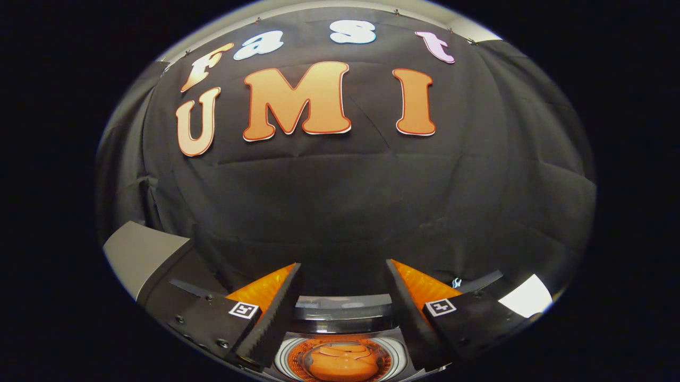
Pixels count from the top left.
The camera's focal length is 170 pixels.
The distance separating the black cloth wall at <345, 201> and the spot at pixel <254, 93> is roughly 59.1 centimeters.
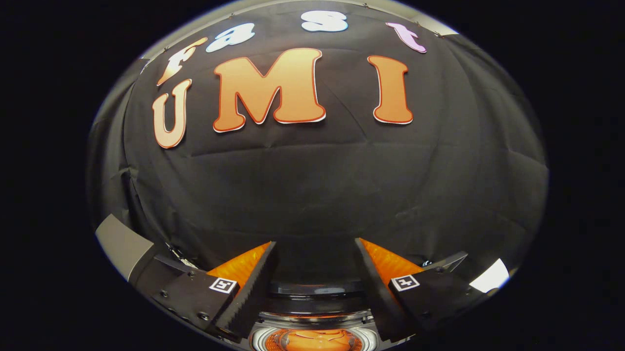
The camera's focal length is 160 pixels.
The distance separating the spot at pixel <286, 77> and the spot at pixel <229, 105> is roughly 21.7 centimeters.
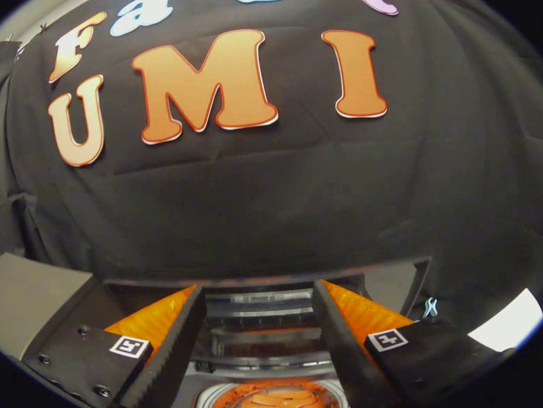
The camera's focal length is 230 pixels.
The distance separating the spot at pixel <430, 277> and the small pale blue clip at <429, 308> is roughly 25.9 centimeters.
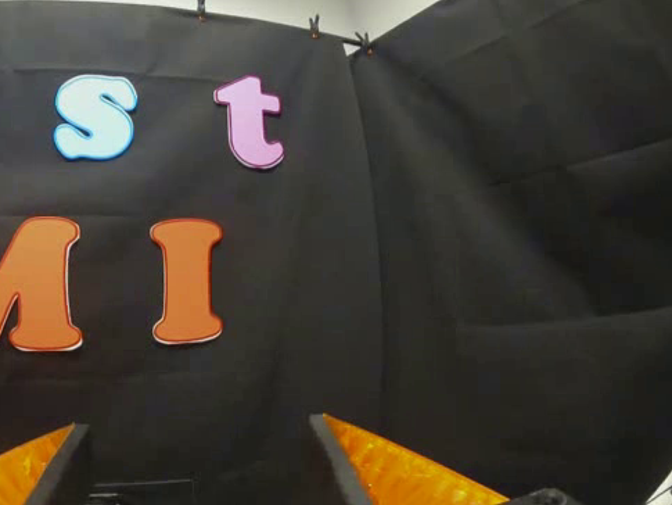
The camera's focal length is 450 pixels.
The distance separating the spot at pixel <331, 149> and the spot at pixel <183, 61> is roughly 51.5 centimeters.
